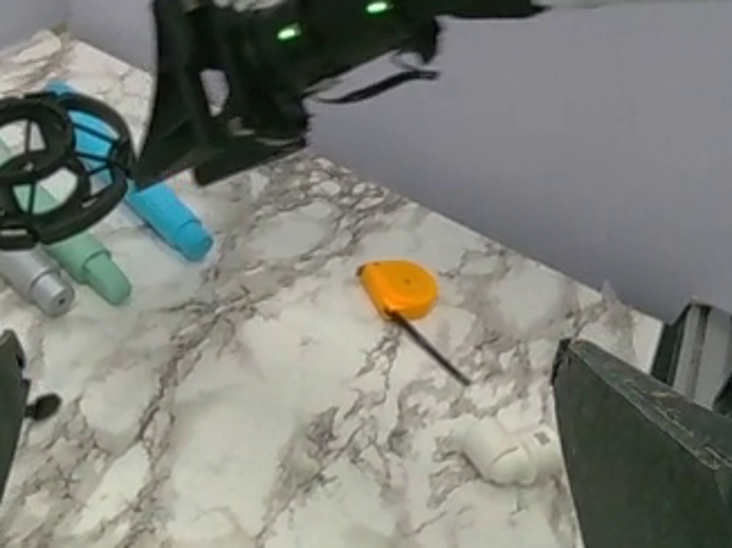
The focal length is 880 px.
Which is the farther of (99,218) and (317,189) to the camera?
(317,189)

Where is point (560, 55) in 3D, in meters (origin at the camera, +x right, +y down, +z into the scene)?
(0.174, -0.197, 0.793)

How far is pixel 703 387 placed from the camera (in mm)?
776

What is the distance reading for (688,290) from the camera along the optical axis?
0.86m

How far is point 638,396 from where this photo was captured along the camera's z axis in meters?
0.12

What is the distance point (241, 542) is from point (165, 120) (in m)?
0.26

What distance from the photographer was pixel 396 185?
930mm

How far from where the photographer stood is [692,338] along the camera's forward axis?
0.83 metres

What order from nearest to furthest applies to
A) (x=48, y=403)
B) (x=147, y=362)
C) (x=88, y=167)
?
(x=88, y=167)
(x=48, y=403)
(x=147, y=362)

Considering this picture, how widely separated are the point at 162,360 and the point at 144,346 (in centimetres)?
1.8

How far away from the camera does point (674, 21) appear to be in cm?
74.0

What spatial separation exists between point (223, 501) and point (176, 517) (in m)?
0.03

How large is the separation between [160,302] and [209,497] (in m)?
0.18

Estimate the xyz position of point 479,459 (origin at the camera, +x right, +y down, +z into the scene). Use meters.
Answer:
(0.079, 0.130, 0.627)

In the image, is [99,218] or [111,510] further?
[111,510]

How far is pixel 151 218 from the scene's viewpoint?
2.395 ft

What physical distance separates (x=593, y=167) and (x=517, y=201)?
0.278 feet

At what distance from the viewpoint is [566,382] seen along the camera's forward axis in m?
0.15

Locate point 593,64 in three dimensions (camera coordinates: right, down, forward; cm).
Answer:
(20.2, -18.7, 78.5)

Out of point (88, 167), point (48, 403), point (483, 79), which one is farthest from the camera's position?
point (483, 79)

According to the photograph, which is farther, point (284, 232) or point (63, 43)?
point (63, 43)

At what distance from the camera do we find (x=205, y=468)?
0.57 m

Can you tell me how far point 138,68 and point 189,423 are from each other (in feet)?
1.79
